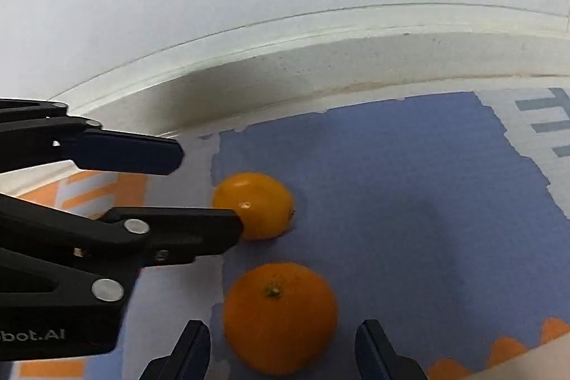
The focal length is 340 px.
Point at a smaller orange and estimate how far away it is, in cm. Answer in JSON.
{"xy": [256, 204], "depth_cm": 14.9}
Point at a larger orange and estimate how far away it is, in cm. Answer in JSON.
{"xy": [280, 317], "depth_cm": 10.7}
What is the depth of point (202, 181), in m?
0.20
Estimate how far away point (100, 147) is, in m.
0.13
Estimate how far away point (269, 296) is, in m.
0.11
